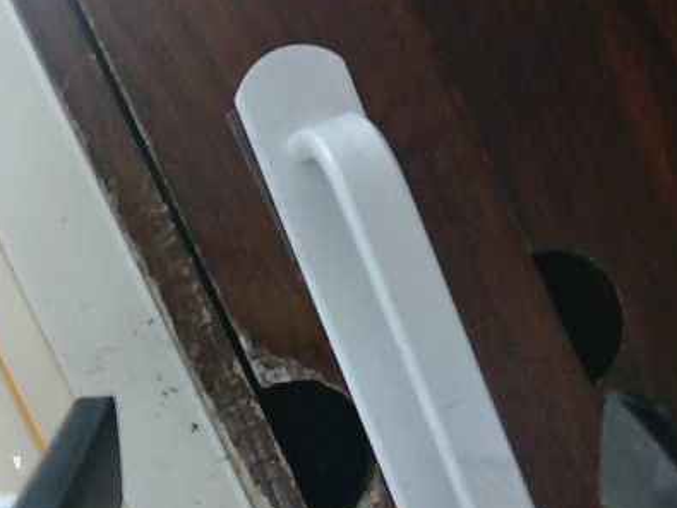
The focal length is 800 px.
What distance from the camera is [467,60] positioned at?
216 mm

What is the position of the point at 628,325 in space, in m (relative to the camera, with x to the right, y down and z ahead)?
(0.080, 0.020, 0.229)

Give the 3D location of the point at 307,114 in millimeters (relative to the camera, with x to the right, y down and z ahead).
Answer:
(-8, -34, 194)

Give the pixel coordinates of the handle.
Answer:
(407,374)

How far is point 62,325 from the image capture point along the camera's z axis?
0.652ft

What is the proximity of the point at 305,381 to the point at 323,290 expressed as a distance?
2.7 centimetres

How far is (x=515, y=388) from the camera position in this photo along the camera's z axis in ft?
0.705

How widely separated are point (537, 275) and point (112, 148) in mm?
115

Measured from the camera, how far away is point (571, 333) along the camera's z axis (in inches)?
8.90

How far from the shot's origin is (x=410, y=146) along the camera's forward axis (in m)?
0.208

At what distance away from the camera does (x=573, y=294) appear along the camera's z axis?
22.6 cm

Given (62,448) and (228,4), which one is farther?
(228,4)

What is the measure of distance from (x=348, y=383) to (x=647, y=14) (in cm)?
13.3

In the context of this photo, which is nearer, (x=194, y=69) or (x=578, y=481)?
(x=194, y=69)

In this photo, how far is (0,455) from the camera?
0.198 m

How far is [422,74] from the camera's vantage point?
208mm

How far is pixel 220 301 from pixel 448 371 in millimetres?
60
